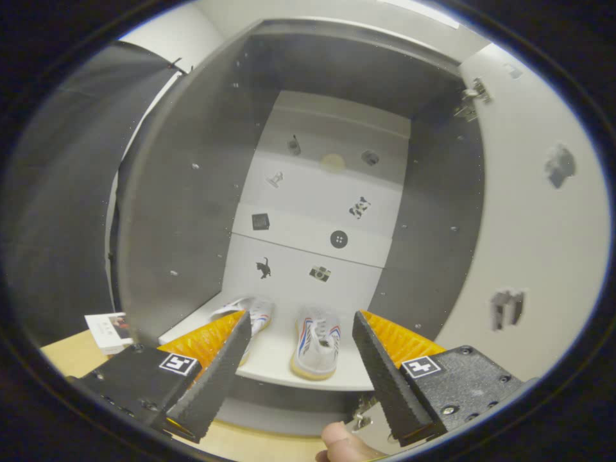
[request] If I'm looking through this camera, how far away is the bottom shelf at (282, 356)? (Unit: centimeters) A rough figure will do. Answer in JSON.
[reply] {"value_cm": 26}
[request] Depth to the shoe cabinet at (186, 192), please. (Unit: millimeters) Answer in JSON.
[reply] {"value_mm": 236}
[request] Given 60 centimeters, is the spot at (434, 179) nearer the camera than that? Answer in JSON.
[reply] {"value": true}
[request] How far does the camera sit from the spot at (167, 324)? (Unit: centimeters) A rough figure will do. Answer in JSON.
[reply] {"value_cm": 22}
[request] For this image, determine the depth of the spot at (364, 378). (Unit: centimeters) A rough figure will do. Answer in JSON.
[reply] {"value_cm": 23}
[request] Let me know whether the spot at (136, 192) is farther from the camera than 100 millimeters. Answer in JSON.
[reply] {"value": true}
